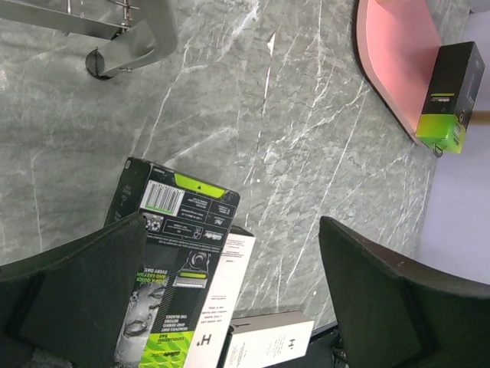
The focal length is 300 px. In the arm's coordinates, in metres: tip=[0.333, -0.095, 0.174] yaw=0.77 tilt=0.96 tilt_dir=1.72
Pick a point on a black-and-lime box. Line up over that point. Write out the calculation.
Black-and-lime box: at (189, 212)
Going straight down, the gripper lands at: (148, 191)
Offset right in the picture ≈ 0.036 m
Offset up in the picture ≈ -0.022 m
Picture right, in the arm's axes = (cos(yaw), sin(yaw)) = (cos(0.77), sin(0.77)) = (0.718, 0.696)
Picture up, in the arm's axes = (-sin(yaw), cos(yaw)) = (-0.696, 0.718)
Move = offset right · picture right + offset up · picture up = 0.036 · (0.718, 0.696) + (-0.022) · (-0.696, 0.718) = (0.041, 0.009) m
New position = tip + move = (0.333, -0.095) + (0.041, 0.009) = (0.374, -0.086) m
Distance to move = √(0.041² + 0.009²) = 0.042 m
Lined up already (within 0.02 m)? 0.042 ≥ 0.02, so no
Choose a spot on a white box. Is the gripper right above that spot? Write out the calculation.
White box: at (272, 339)
Going straight down, the gripper lands at: (148, 191)
Offset right in the picture ≈ 0.172 m
Offset up in the picture ≈ -0.221 m
Picture right, in the arm's axes = (cos(yaw), sin(yaw)) = (cos(0.77), sin(0.77)) = (0.718, 0.696)
Picture up, in the arm's axes = (-sin(yaw), cos(yaw)) = (-0.696, 0.718)
Move = offset right · picture right + offset up · picture up = 0.172 · (0.718, 0.696) + (-0.221) · (-0.696, 0.718) = (0.277, -0.039) m
New position = tip + move = (0.333, -0.095) + (0.277, -0.039) = (0.610, -0.134) m
Distance to move = √(0.277² + (-0.039)²) = 0.280 m
Lined up (within 0.02 m)? 0.280 ≥ 0.02, so no
